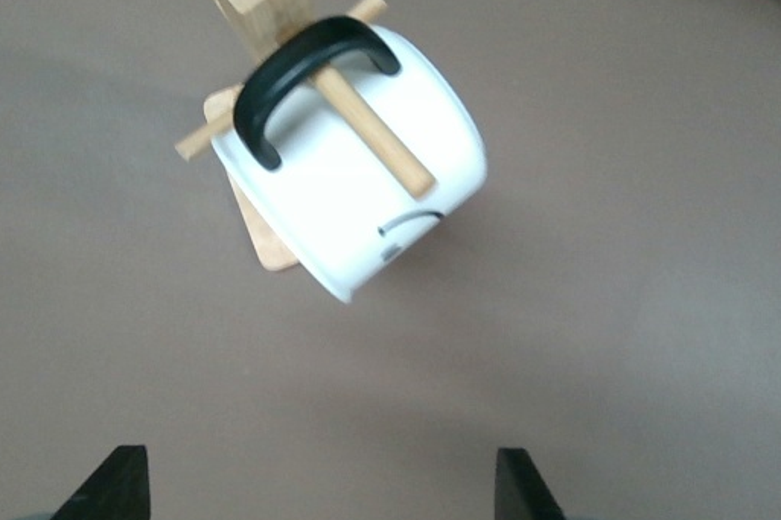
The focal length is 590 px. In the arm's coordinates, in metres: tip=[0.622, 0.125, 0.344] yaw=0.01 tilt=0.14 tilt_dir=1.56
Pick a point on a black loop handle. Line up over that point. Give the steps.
Black loop handle: pixel (335, 37)
Spot straight below the gripper: (348, 348)
Error right in the picture ≈ 0.004 m
Error up in the picture ≈ 0.137 m
Picture right, in the arm's axes = (cos(yaw), sin(yaw)) = (cos(0.01), sin(0.01)) = (1.000, 0.010)
Picture up, in the arm's axes = (-sin(yaw), cos(yaw)) = (-0.010, 1.000)
Move = error right × picture right + error up × picture up = 0.004 × (1.000, 0.010) + 0.137 × (-0.010, 1.000) = (0.003, 0.137) m
Target = tip + move = (0.622, 0.125) + (0.003, 0.137) = (0.625, 0.262) m
Length of the move = √(0.003² + 0.137²) = 0.137 m
Lined up before the move (within 0.02 m)? 0.137 ≥ 0.02, so no
